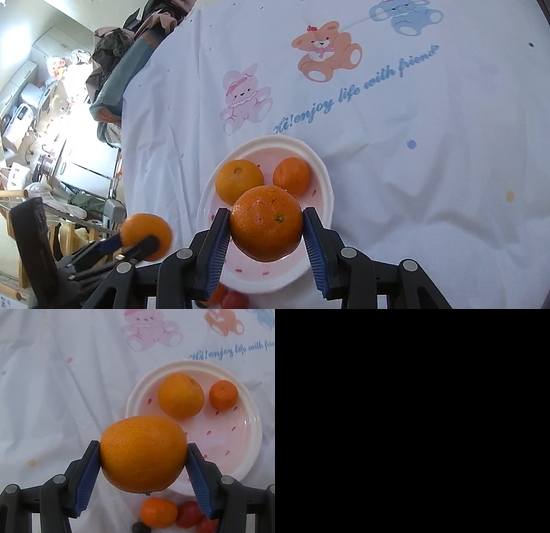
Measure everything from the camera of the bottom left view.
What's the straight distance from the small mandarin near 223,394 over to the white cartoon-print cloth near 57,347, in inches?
Approx. 11.1 inches
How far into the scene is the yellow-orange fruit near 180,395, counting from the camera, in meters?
Approx. 0.207 meters
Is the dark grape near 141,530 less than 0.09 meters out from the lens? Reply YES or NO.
NO
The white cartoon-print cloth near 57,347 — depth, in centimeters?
Approx. 26.2 centimeters
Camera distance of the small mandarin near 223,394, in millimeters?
Approx. 225 millimeters
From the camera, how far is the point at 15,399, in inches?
Approx. 8.8 inches
